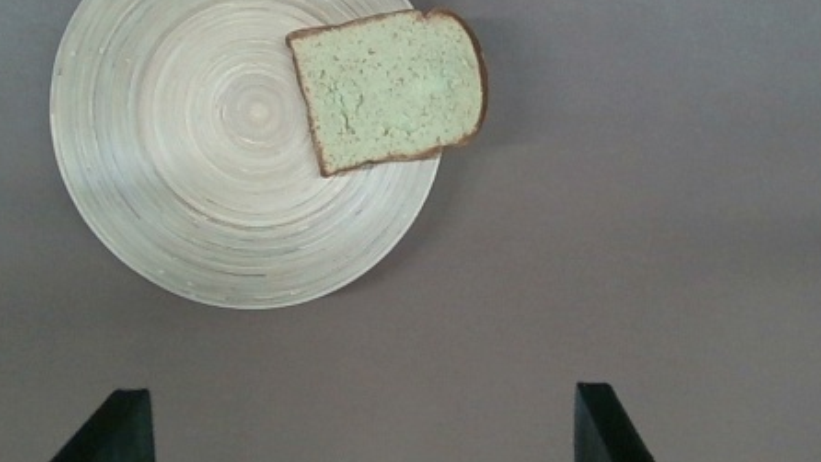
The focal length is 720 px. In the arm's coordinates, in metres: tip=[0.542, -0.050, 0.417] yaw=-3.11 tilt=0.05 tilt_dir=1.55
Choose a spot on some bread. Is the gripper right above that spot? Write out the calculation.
Bread: at (393, 83)
Where the gripper would land: (400, 144)
Gap right in the picture ≈ -0.006 m
Gap up in the picture ≈ 0.045 m
Picture right, in the arm's axes = (cos(yaw), sin(yaw)) = (cos(-3.11), sin(-3.11)) = (-1.000, -0.032)
Picture up, in the arm's axes = (-sin(yaw), cos(yaw)) = (0.032, -1.000)
Move = gap right × picture right + gap up × picture up = -0.006 × (-1.000, -0.032) + 0.045 × (0.032, -1.000) = (0.007, -0.045) m
Target = tip + move = (0.542, -0.050) + (0.007, -0.045) = (0.549, -0.095) m
Distance to move = √(0.007² + (-0.045)²) = 0.046 m
Lined up (within 0.02 m)? 0.046 ≥ 0.02, so no
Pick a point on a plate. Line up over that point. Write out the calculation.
Plate: at (179, 122)
Where the gripper would land: (400, 144)
Gap right in the picture ≈ -0.178 m
Gap up in the picture ≈ 0.015 m
Picture right, in the arm's axes = (cos(yaw), sin(yaw)) = (cos(-3.11), sin(-3.11)) = (-1.000, -0.032)
Picture up, in the arm's axes = (-sin(yaw), cos(yaw)) = (0.032, -1.000)
Move = gap right × picture right + gap up × picture up = -0.178 × (-1.000, -0.032) + 0.015 × (0.032, -1.000) = (0.178, -0.009) m
Target = tip + move = (0.542, -0.050) + (0.178, -0.009) = (0.720, -0.059) m
Distance to move = √(0.178² + (-0.009)²) = 0.178 m
Already lined up (within 0.02 m)? 0.178 ≥ 0.02, so no
